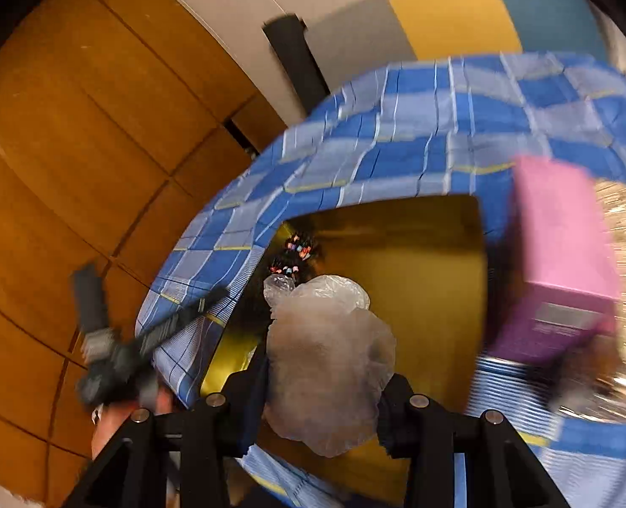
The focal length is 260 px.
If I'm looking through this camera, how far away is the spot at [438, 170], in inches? 13.6 in
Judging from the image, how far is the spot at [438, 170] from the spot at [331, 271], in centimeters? 22.2 cm
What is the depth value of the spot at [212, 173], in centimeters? 107.1 cm
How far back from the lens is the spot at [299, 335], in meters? 0.108 m
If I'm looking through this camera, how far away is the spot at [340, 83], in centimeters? 86.5 cm
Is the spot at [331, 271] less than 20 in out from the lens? yes
